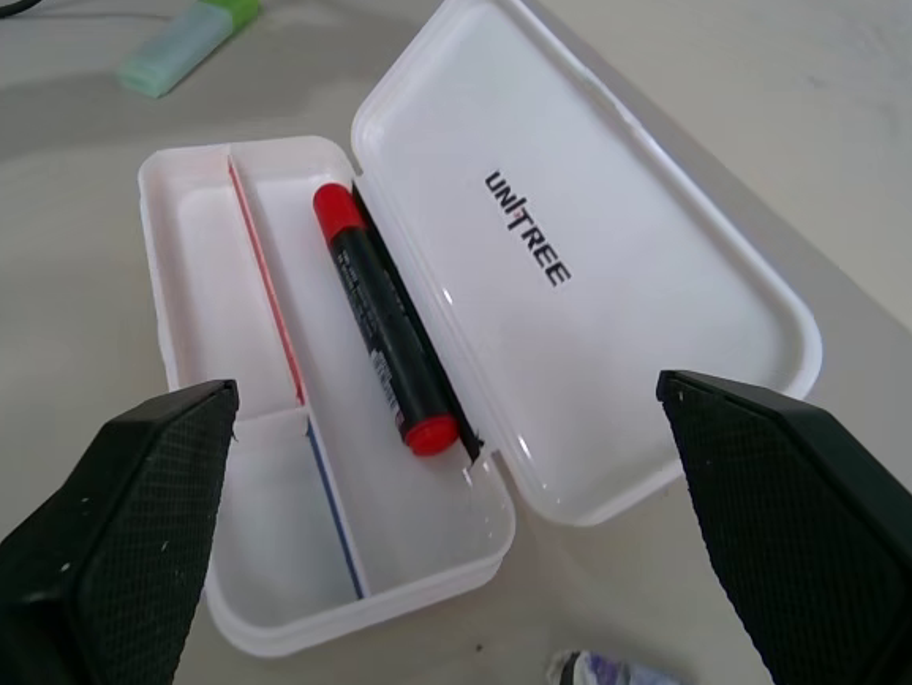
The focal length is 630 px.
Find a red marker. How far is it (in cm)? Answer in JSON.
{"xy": [429, 427], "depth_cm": 18.2}
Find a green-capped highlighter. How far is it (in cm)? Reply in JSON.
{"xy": [168, 56], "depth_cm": 32.8}
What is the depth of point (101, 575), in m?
0.06
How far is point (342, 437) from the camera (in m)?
0.20
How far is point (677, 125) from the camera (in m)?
0.35
